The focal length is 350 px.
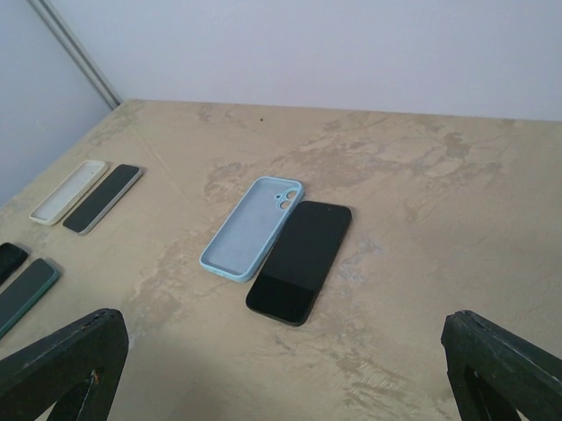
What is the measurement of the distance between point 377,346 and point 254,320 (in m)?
0.12

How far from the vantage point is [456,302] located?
0.31 metres

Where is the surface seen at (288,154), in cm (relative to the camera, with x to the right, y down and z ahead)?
(1.1, -8.2, 51.7)

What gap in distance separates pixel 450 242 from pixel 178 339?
29.6 centimetres

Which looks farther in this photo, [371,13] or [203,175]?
[203,175]

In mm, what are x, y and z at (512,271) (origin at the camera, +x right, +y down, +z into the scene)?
(205, 54, 308)

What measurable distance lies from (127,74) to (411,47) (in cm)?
63.4

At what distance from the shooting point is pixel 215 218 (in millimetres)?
478

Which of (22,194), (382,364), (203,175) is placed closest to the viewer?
(382,364)

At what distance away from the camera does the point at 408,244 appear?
358mm

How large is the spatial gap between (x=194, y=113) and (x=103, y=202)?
0.25 meters

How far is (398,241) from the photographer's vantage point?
1.197ft

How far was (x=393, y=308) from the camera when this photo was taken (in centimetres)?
32.1

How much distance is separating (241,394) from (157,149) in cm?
48.0

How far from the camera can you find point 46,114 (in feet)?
2.55

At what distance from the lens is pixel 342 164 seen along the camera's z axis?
466mm

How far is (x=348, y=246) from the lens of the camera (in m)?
0.38

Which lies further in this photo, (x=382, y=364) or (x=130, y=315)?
(x=130, y=315)

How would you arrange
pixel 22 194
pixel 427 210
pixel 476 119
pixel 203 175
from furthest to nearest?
pixel 22 194, pixel 203 175, pixel 476 119, pixel 427 210

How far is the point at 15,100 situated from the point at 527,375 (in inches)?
36.70

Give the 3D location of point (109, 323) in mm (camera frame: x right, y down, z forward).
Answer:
(-43, 28, 88)

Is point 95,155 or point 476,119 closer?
point 476,119

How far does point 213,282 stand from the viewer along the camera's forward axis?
1.334 feet
